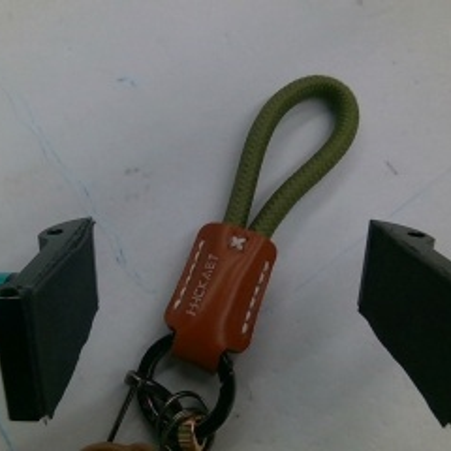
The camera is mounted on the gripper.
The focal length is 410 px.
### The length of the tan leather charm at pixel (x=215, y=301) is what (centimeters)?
3.9 cm

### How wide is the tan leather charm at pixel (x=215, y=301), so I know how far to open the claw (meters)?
0.022 m

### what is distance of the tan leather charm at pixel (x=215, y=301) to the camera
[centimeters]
10.9 cm

